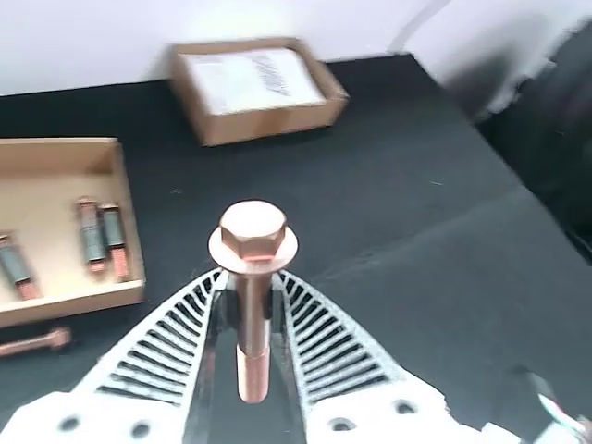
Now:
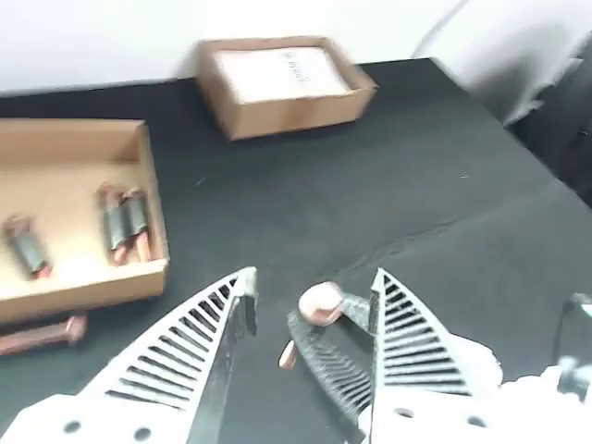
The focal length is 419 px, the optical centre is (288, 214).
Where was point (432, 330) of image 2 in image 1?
on the gripper
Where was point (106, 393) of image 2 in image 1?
on the gripper
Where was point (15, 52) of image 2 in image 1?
out of view
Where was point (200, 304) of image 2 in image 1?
on the gripper
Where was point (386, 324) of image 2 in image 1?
on the gripper
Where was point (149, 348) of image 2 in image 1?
on the gripper
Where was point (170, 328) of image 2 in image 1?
on the gripper
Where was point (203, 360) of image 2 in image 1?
on the gripper
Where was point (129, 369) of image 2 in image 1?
on the gripper
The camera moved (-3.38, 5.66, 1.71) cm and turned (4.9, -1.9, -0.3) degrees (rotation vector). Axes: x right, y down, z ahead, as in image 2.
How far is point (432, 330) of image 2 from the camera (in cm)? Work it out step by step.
Same point in image 1: it moves with the camera, so can't triangulate
Estimated depth ≈ 9.9 cm
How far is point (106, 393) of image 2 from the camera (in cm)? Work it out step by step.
Same point in image 1: it moves with the camera, so can't triangulate
Estimated depth ≈ 8.2 cm
